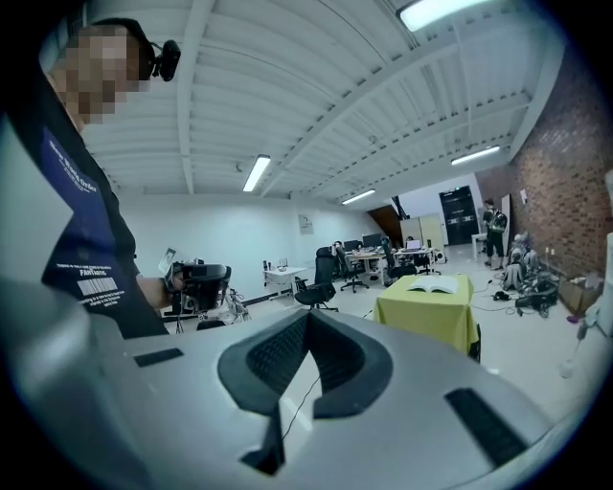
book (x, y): [432, 285]
